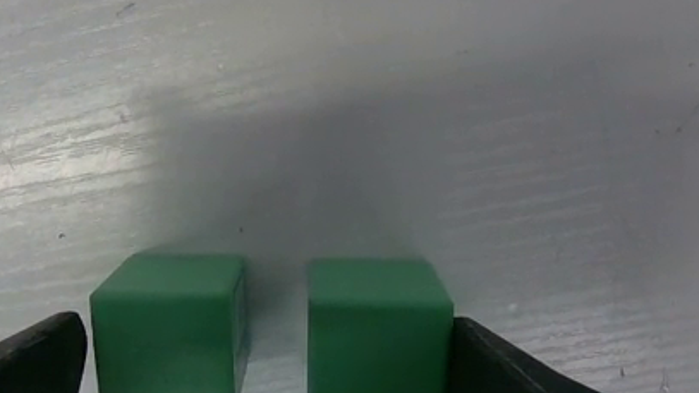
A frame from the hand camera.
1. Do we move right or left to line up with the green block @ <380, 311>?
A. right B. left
A. right
